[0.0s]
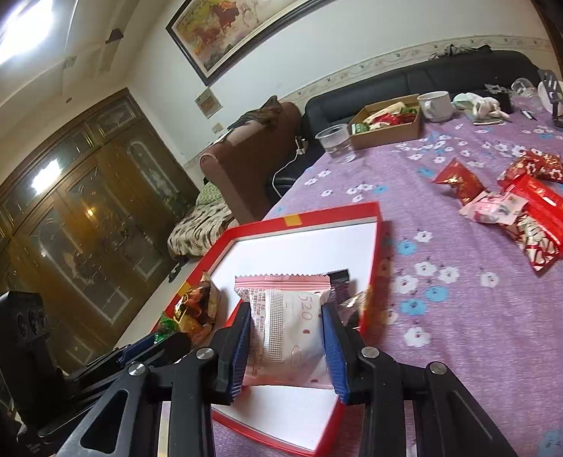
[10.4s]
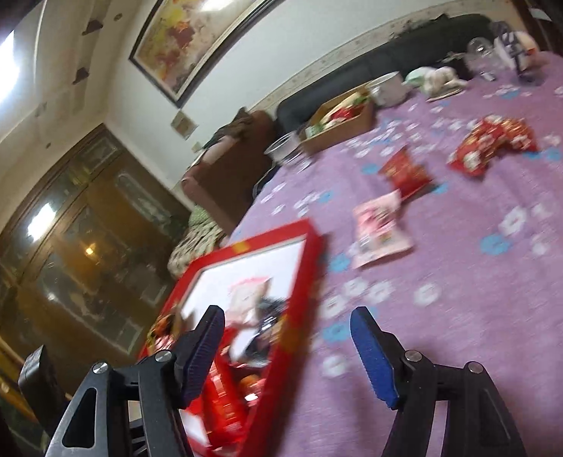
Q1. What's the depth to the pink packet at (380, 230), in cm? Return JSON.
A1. {"value_cm": 19}

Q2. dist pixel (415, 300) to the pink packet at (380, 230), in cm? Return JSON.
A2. {"value_cm": 7}

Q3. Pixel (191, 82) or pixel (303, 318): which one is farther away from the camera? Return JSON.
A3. {"value": "pixel (191, 82)"}

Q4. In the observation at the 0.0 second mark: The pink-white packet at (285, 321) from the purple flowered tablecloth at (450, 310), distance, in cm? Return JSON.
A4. {"value_cm": 14}

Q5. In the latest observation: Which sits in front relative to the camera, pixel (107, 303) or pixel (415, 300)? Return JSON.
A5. {"value": "pixel (415, 300)"}

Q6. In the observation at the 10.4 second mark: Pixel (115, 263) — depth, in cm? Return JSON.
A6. {"value_cm": 244}

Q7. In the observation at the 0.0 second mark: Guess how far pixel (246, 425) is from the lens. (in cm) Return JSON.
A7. {"value_cm": 14}

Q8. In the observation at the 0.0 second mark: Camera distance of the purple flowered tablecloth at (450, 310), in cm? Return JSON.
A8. {"value_cm": 14}

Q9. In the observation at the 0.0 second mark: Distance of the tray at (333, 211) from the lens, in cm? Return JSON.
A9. {"value_cm": 30}

